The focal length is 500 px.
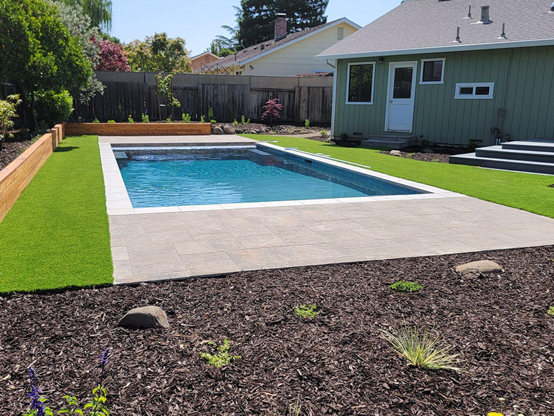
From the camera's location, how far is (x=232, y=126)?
61.5ft

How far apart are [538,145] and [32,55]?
39.2ft

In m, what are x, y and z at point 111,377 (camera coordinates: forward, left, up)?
(2.56, 0.87, -0.89)

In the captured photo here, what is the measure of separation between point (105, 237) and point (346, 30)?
25053mm

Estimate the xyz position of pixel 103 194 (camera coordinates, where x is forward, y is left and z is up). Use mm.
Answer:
(6899, 2458, 194)

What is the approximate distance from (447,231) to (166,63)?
90.1 ft

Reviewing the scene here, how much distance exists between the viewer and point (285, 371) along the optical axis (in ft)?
8.89

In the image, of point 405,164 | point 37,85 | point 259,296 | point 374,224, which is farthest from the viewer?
point 37,85

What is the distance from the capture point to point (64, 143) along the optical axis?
13649 mm

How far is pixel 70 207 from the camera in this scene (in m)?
6.06

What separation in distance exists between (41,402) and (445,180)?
324 inches

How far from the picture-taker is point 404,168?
34.0ft

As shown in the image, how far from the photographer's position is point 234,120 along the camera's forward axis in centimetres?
1971

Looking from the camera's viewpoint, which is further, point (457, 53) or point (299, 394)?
point (457, 53)

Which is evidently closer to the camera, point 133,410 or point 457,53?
point 133,410

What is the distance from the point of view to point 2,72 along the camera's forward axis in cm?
1163

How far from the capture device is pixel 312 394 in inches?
99.0

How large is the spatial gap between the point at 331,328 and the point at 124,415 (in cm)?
142

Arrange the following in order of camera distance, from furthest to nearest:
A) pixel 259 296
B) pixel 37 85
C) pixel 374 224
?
1. pixel 37 85
2. pixel 374 224
3. pixel 259 296

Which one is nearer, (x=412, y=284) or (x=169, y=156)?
(x=412, y=284)

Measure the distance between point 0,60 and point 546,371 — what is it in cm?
1272

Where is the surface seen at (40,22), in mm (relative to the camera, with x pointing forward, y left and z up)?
(12037, 5893, 4621)

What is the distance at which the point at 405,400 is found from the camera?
2502mm
